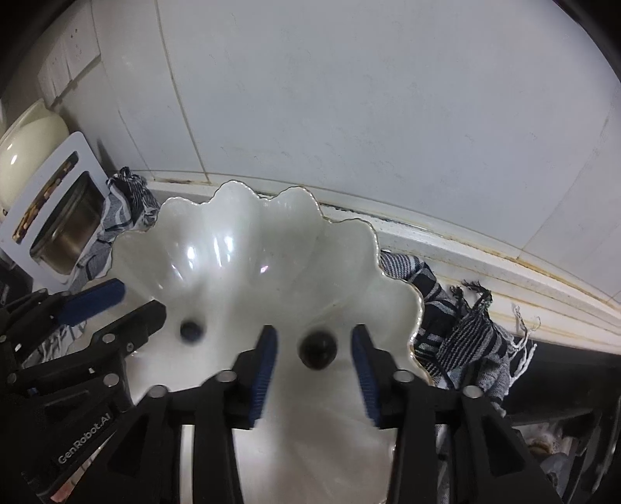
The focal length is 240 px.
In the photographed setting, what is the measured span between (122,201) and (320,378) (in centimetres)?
30.9

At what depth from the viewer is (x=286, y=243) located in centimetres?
20.6

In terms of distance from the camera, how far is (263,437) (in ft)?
0.491

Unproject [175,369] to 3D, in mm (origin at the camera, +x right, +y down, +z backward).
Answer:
(-126, 93, -176)

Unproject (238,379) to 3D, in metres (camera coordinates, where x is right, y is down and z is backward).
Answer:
(-0.027, 0.040, -0.076)

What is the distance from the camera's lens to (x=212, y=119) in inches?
6.47

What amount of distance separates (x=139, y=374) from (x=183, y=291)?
9.5 cm

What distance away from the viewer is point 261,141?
178 mm

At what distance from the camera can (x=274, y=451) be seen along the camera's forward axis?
0.466ft

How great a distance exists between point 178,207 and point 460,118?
23.7 cm

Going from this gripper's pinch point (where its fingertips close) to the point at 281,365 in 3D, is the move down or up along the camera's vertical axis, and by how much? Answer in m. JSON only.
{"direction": "down", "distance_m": 0.043}

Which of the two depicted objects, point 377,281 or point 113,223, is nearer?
point 377,281

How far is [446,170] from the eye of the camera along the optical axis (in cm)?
14.6

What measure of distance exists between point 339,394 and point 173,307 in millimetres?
170

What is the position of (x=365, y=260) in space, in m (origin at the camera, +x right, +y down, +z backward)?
(0.037, -0.005, -0.173)

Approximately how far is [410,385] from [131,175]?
0.379 metres

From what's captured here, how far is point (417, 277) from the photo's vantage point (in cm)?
20.1

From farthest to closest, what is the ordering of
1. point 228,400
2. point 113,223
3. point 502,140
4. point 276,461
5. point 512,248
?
point 113,223, point 512,248, point 276,461, point 502,140, point 228,400

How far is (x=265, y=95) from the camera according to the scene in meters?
0.138

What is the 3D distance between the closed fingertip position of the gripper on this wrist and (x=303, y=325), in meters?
0.069

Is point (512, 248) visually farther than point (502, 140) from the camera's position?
Yes

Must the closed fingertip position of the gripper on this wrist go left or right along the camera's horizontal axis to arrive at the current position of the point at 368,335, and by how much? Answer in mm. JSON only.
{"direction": "right", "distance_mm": 24}

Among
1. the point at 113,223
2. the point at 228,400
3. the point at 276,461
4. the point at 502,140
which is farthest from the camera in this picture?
the point at 113,223

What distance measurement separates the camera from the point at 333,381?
169 millimetres

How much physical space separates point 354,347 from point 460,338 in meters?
0.116

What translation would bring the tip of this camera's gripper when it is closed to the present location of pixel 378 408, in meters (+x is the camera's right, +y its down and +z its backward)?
(0.020, 0.011, 0.061)

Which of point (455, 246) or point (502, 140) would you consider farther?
point (455, 246)
